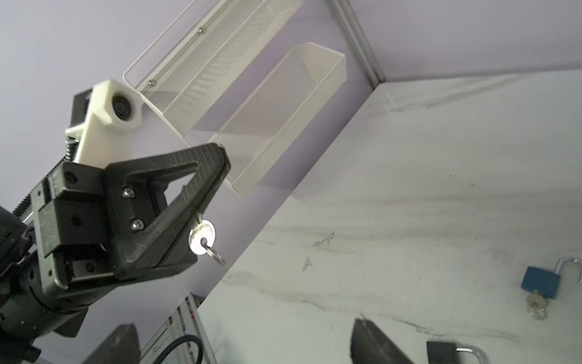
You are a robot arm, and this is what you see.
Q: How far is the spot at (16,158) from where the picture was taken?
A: 0.422m.
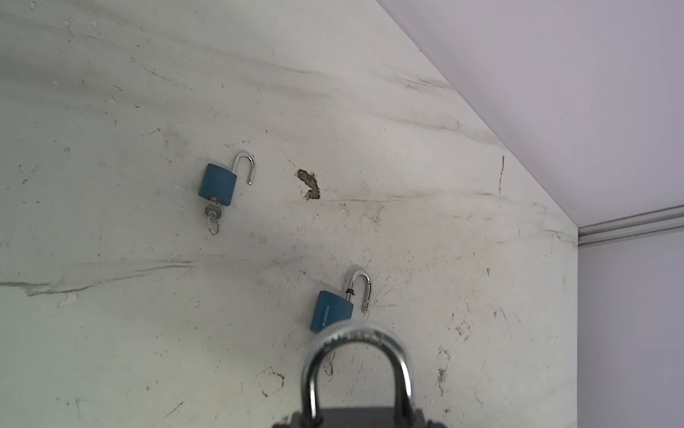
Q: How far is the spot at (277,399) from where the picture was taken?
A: 0.309m.
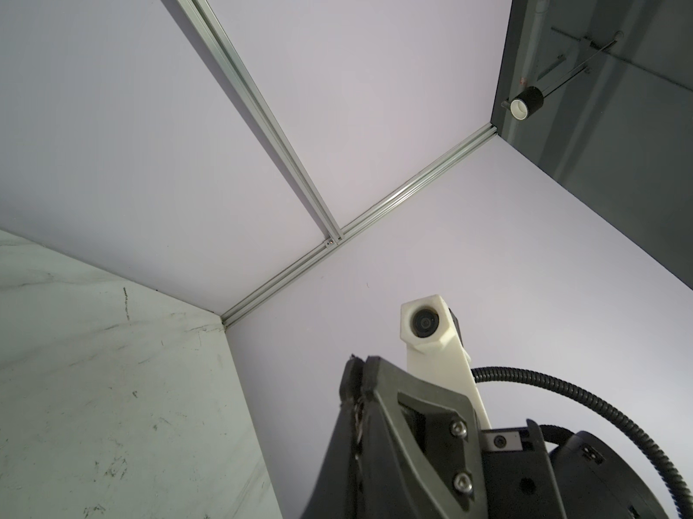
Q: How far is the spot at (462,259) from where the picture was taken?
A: 0.744m.
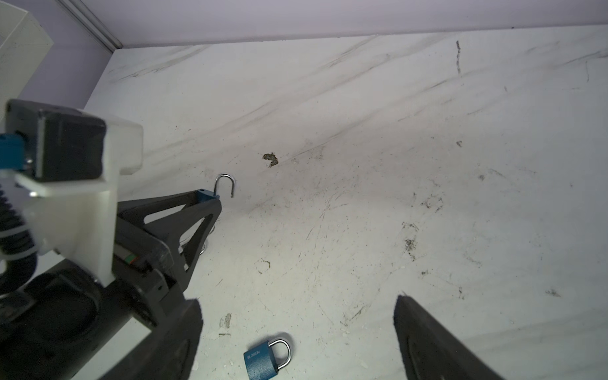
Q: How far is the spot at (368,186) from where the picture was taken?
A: 0.353m.
